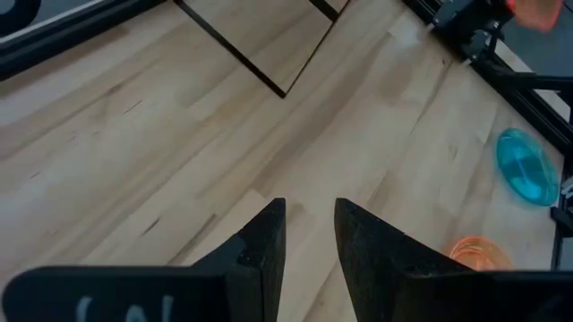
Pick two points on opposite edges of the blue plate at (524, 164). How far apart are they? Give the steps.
Physical span ~ 15.8 cm
Edge pixels: (503, 131), (550, 205)
Apparent span = sqrt((550 - 503)**2 + (205 - 131)**2) = 88 px
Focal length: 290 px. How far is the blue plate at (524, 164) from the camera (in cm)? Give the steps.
Depth = focal length * physical span / apparent span = 290 * 15.8 / 88 = 52.1 cm
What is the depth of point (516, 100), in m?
0.613
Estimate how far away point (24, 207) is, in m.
0.252
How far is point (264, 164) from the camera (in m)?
0.355
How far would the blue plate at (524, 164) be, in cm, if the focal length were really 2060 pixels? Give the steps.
Depth = focal length * physical span / apparent span = 2060 * 15.8 / 88 = 369.9 cm
